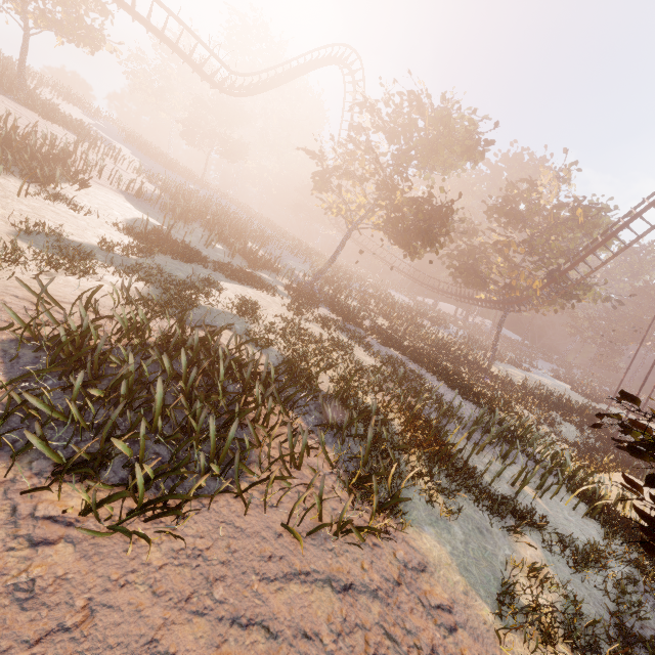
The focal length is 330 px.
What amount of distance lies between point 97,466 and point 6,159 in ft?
50.0

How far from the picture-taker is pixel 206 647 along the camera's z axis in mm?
2947

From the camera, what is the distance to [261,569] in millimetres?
3838

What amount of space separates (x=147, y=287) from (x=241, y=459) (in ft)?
23.6

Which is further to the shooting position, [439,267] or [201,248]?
[439,267]

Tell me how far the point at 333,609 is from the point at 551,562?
577cm

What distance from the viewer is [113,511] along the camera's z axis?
11.1ft

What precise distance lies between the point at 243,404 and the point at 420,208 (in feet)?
59.8

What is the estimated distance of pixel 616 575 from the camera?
717 cm

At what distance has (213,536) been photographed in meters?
3.90

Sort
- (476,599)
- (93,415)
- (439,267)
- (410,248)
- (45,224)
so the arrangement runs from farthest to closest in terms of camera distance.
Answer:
(439,267)
(410,248)
(45,224)
(476,599)
(93,415)

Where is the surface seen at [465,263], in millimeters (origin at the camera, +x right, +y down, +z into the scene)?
(14369, -6677, 34188)

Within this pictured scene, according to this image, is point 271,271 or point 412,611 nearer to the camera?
point 412,611

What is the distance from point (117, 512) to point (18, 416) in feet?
6.27

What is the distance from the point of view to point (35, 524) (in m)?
3.17

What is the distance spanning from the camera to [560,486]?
962cm

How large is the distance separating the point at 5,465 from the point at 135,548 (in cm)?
170

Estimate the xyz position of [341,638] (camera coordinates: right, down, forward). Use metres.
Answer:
(0.15, 3.47, 3.66)

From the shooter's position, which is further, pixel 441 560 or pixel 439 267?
pixel 439 267

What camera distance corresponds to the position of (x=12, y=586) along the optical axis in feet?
8.84

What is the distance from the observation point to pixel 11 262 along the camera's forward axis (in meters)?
7.30

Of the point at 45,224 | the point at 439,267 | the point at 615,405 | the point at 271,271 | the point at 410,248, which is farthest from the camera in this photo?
the point at 439,267

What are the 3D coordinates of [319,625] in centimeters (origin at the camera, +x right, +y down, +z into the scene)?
(-9, 332, 364)
